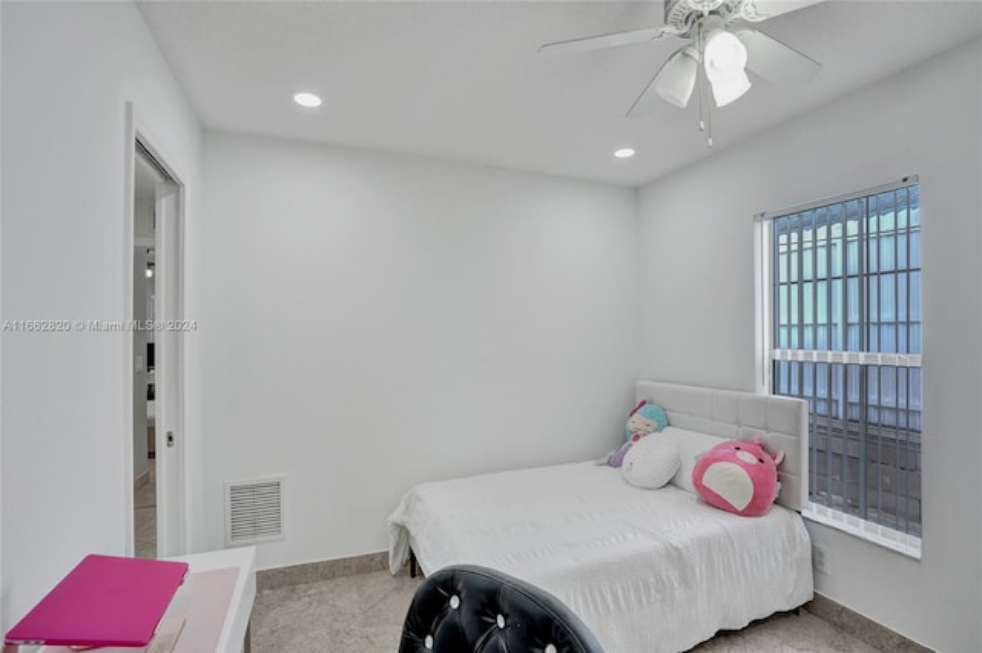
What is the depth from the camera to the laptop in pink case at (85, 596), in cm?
97.3
